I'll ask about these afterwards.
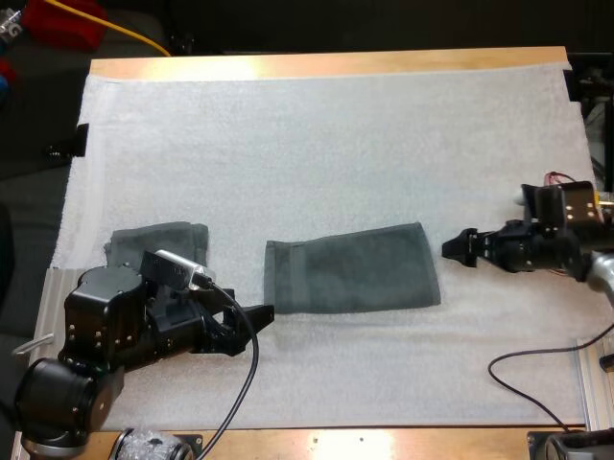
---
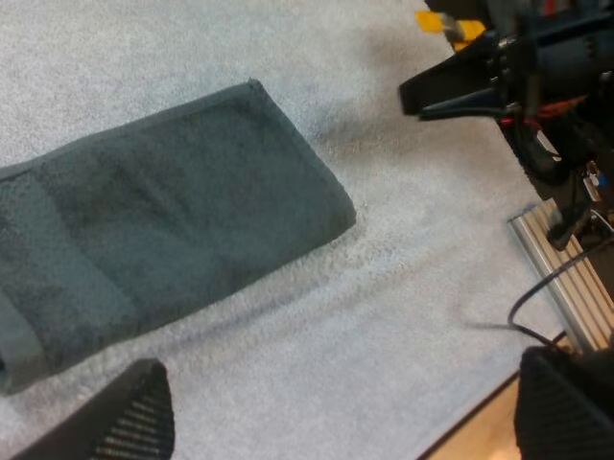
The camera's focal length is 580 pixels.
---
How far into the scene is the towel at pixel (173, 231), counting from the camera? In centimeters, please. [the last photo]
41.6 cm
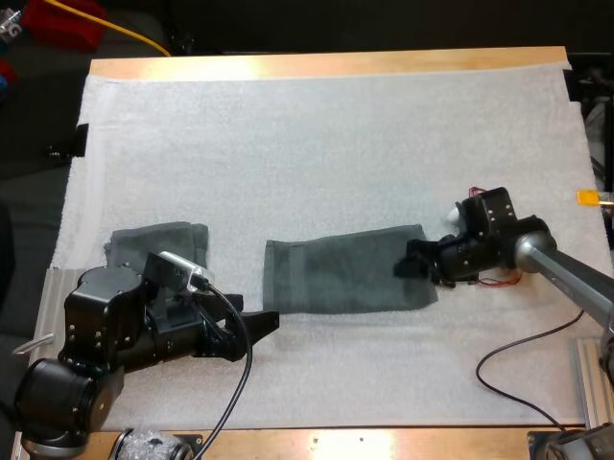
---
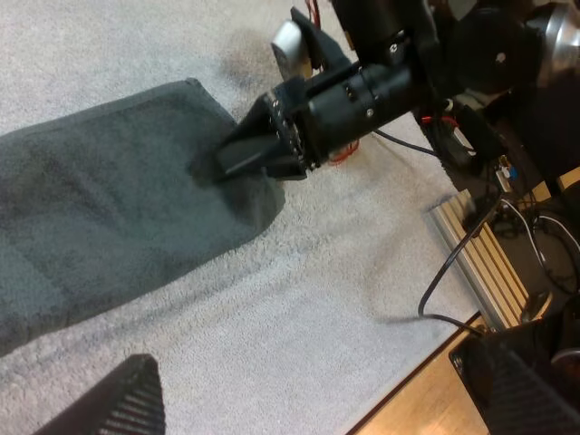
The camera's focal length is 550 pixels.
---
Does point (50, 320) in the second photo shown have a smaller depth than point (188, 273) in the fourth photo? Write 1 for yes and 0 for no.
1
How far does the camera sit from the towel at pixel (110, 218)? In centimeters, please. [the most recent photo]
40.8 cm
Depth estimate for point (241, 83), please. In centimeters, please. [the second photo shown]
50.9 cm
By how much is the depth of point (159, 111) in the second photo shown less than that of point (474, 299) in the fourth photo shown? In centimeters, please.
17.6 cm
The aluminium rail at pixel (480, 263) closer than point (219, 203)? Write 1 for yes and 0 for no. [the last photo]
0
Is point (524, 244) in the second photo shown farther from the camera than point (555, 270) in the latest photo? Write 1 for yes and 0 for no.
0
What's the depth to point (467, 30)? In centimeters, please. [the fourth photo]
35.4 cm
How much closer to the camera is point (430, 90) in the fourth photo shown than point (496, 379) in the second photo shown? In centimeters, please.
13.8 cm
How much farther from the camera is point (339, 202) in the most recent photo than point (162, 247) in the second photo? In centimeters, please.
15.5 cm
